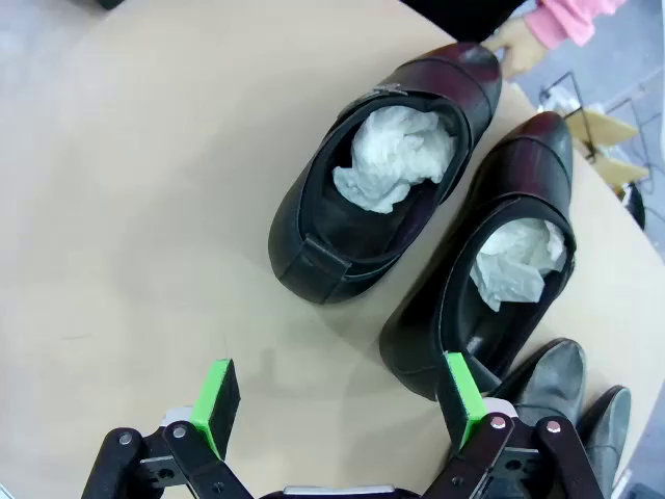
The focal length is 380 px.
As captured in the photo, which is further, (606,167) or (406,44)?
(606,167)

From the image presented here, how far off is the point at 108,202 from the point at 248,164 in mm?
111

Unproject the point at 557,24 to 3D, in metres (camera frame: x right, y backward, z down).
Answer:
(0.310, -0.381, -0.321)

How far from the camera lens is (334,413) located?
0.250 m

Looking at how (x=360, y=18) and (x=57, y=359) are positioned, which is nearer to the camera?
(x=57, y=359)

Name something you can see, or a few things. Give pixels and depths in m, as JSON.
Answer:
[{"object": "strap shoe", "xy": [313, 244], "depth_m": 0.169}]

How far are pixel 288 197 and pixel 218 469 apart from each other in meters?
0.145

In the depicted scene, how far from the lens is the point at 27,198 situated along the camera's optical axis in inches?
9.12

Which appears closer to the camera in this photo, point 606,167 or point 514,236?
point 514,236

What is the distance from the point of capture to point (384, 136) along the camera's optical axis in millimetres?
211

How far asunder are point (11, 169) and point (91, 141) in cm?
8.6

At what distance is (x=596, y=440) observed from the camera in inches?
9.62

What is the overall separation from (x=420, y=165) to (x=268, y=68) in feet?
0.527

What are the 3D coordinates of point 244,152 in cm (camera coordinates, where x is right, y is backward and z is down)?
(-6.5, -26.7, -7.7)

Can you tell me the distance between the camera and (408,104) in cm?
19.3

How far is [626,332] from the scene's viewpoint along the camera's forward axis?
11.96 inches

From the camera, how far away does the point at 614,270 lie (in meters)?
0.310

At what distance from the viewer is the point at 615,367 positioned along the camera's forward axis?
0.970 feet
